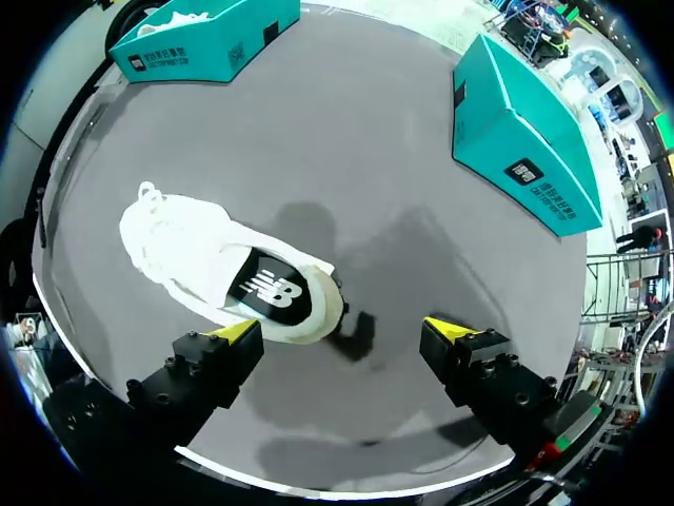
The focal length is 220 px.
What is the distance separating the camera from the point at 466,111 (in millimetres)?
285

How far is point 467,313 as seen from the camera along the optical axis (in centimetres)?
27.4

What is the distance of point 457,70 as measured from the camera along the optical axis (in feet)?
1.103

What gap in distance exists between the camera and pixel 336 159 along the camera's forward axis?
280mm

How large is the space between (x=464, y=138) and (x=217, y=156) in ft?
1.191

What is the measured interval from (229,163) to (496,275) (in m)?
0.427

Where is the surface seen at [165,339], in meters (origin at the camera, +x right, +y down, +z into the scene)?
(-0.238, 0.132, 0.211)

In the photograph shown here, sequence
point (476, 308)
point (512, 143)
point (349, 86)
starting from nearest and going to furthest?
point (512, 143) → point (476, 308) → point (349, 86)

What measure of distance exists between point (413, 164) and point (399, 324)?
218 mm

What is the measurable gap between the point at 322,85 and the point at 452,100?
0.254 m

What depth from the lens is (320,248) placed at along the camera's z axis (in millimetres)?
260

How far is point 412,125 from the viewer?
1.012ft

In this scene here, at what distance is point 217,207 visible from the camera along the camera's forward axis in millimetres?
243

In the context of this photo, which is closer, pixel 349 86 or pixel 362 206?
pixel 362 206

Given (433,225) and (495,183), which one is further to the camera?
(495,183)

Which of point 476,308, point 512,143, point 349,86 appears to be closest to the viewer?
point 512,143

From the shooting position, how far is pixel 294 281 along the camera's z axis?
0.696ft

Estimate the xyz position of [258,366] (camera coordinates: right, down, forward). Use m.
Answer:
(-0.101, 0.149, 0.227)

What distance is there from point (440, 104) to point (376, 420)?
527 mm

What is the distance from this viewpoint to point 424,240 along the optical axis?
280 millimetres

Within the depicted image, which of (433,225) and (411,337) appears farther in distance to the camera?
(433,225)

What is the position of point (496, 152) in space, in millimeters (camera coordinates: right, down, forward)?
(225, -131, 248)

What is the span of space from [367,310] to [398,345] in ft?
0.210
